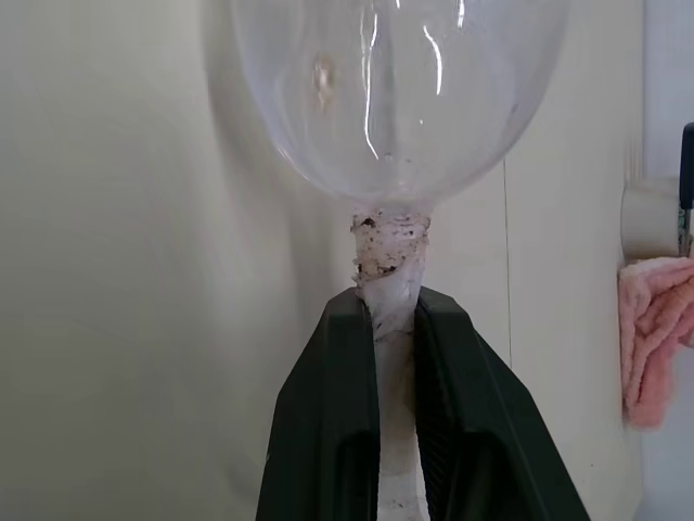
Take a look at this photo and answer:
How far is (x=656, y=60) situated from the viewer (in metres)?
0.50

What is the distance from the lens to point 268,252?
106mm

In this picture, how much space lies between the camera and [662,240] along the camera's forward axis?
423 millimetres

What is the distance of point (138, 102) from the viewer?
8.3 centimetres

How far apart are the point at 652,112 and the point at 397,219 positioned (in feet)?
1.92

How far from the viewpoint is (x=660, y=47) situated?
1.627 ft

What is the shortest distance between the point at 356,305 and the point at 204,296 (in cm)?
3.5

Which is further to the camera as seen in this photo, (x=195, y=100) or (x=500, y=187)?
(x=500, y=187)

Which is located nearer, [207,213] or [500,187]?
[207,213]

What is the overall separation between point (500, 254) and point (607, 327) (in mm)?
258

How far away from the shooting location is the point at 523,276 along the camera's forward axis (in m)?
0.24

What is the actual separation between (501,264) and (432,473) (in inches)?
6.47

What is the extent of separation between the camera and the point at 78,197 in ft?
0.25

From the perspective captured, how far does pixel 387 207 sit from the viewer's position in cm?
7.8

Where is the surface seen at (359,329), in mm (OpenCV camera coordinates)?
(3, 12, 74)

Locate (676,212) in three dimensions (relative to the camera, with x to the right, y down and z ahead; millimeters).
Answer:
(327, -47, 415)

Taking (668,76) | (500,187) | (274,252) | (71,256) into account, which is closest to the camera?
(71,256)

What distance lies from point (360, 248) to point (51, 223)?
0.05 metres

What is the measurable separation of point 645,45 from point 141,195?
2.046ft

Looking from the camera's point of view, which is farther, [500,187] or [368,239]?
[500,187]

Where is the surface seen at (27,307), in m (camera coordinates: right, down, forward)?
(-0.053, 0.008, 0.071)

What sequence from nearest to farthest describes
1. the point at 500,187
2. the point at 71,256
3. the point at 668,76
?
the point at 71,256, the point at 500,187, the point at 668,76

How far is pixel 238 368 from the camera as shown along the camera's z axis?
0.10m
